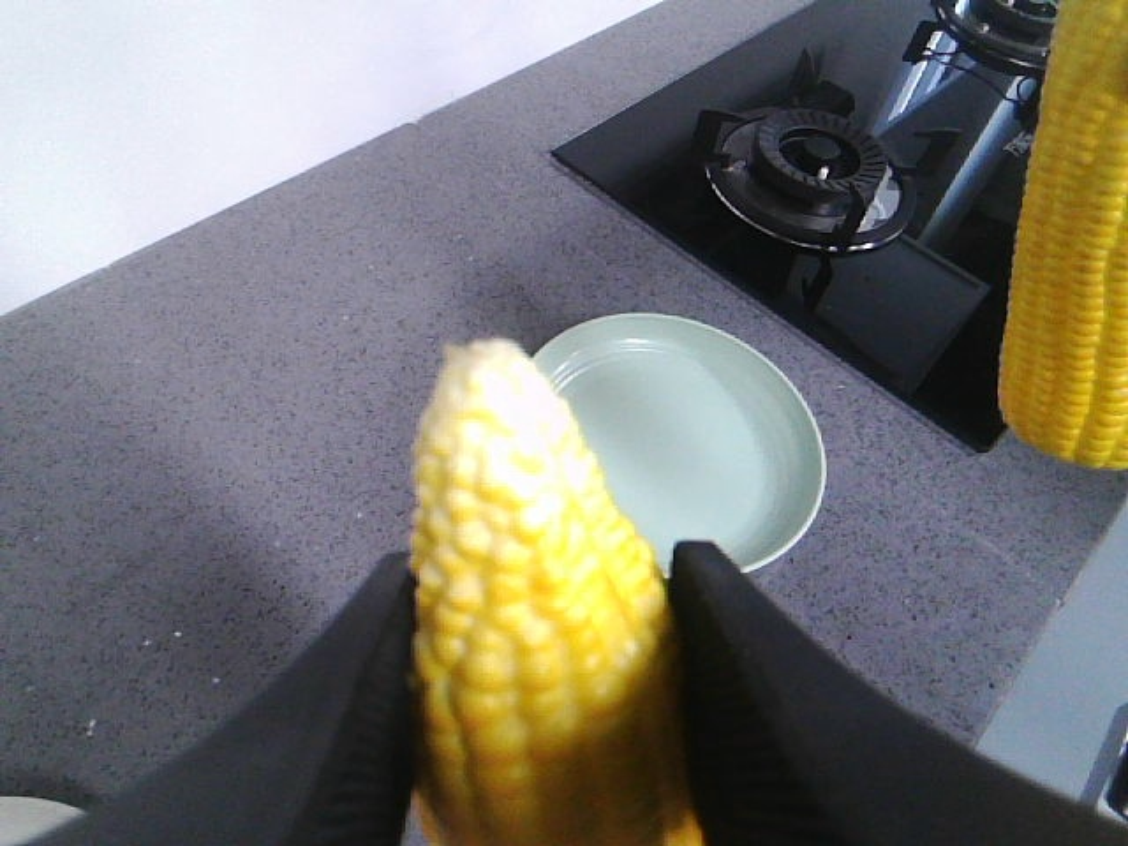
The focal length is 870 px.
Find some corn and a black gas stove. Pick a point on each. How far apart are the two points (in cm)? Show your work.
Corn: at (547, 651), depth ≈ 9.6 cm
Black gas stove: at (836, 163), depth ≈ 72.0 cm
Gap in the image plane ≈ 32.0 cm
Depth gap = 72.0 − 9.6 = 62.4 cm
Total distance = √(gap in the image plane² + depth gap²) = √(32.0² + 62.4²) = 70.1 cm
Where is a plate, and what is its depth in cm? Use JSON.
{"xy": [702, 436], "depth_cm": 56.9}
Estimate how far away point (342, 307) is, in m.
0.608
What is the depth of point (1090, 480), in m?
0.589
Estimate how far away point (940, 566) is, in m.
0.535
